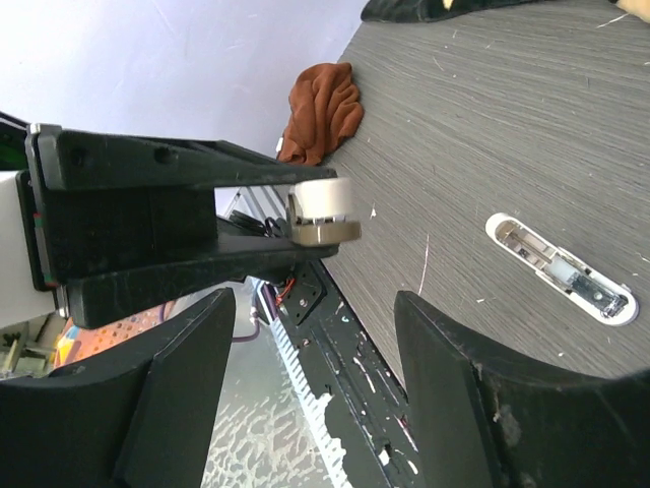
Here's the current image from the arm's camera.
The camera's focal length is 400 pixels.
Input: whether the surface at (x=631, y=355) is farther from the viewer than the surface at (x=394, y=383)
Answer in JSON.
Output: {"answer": false}
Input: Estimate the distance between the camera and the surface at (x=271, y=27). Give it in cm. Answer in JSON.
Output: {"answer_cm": 67.5}
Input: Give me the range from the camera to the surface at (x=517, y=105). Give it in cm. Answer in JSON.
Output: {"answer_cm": 39.3}
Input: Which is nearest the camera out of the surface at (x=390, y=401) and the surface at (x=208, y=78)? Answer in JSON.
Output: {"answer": "surface at (x=390, y=401)"}
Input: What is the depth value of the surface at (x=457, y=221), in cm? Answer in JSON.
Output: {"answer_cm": 40.5}
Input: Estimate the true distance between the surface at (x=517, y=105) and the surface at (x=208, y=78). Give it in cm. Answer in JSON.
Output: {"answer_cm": 51.1}
